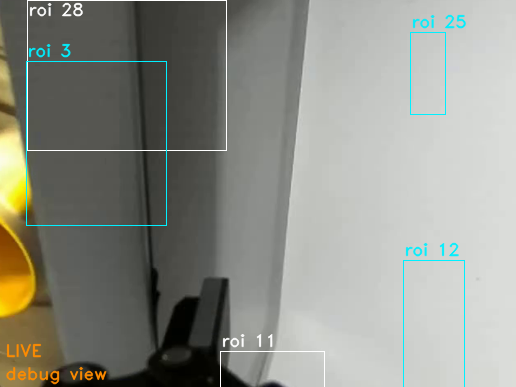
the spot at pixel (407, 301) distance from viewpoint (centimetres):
43
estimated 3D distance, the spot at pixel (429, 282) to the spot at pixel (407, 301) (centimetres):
2
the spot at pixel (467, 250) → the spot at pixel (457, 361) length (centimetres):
11
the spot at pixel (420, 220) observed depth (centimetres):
39
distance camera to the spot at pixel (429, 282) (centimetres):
42
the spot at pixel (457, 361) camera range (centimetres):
45
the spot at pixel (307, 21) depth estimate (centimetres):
34
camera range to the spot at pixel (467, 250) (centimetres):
40
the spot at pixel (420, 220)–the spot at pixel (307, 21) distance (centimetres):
16
